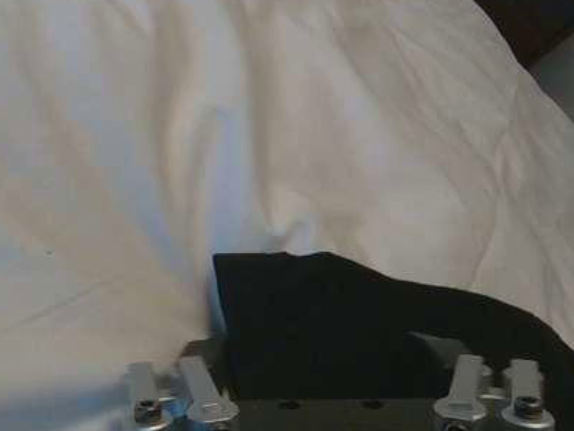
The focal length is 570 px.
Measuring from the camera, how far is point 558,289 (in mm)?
447

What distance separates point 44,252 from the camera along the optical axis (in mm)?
160

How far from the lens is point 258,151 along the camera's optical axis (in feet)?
0.826

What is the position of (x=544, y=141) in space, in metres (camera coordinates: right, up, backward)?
(0.375, 0.108, -0.828)

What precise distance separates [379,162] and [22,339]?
240 mm

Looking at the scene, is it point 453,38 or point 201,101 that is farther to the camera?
point 453,38

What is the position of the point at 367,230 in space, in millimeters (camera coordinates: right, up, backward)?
(41, -8, -287)

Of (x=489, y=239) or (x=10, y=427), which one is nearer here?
(x=10, y=427)

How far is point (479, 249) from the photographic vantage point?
35.3cm

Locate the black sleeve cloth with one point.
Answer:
(402,316)

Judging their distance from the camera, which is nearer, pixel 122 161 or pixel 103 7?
pixel 122 161

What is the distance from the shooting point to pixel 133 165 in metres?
0.200

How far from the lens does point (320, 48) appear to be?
1.293 feet

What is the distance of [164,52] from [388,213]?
0.470ft

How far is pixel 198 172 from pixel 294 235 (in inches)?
1.83

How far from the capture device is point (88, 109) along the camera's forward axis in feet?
0.649

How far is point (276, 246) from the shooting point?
0.750 ft

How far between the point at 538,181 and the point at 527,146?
0.232 ft
